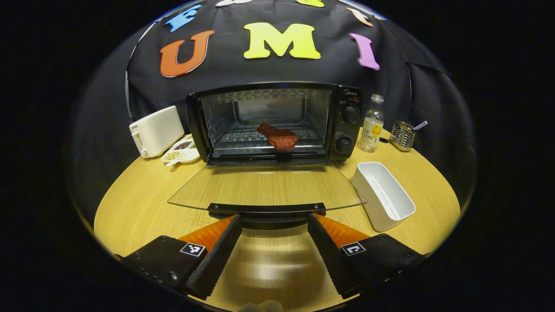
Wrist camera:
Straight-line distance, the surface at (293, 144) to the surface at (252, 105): 276 millimetres.
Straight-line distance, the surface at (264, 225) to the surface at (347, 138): 229 millimetres.
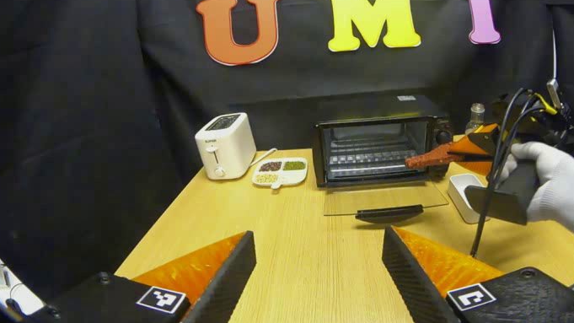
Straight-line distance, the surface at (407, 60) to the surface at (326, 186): 591 millimetres.
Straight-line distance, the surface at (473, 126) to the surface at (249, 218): 638 millimetres.
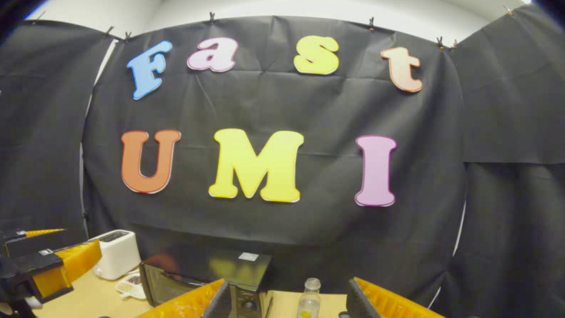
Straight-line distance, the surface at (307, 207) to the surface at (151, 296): 634 millimetres.
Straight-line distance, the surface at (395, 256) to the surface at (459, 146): 629 millimetres.
